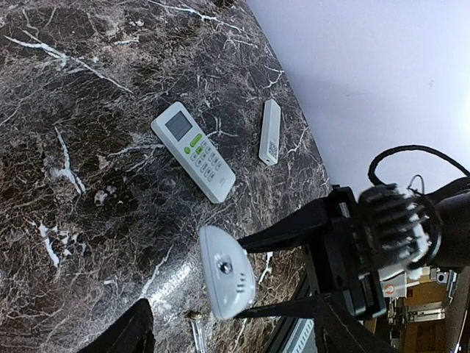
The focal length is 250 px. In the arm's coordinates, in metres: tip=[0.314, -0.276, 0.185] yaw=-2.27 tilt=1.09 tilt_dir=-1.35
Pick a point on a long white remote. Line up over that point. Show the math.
Long white remote: pixel (175, 126)
Going straight down, the gripper lands at: (217, 309)
Error right in the picture ≈ 0.068 m, after correcting for the viewing angle (in raw pixels, the point is left of the landing spot)
Error up in the picture ≈ 0.182 m
Picture right, in the arm's axes = (cos(yaw), sin(yaw)) = (cos(-2.27), sin(-2.27)) = (-0.644, -0.765)
Picture up, in the arm's axes = (-sin(yaw), cos(yaw)) = (0.765, -0.644)
Move = error right × picture right + error up × picture up = 0.068 × (-0.644, -0.765) + 0.182 × (0.765, -0.644) = (0.095, -0.169) m
Target = tip + move = (0.314, -0.276) + (0.095, -0.169) = (0.409, -0.445) m
Distance to move = √(0.095² + (-0.169)²) = 0.194 m
Lined up to begin with (within 0.02 m)? 0.194 ≥ 0.02, so no
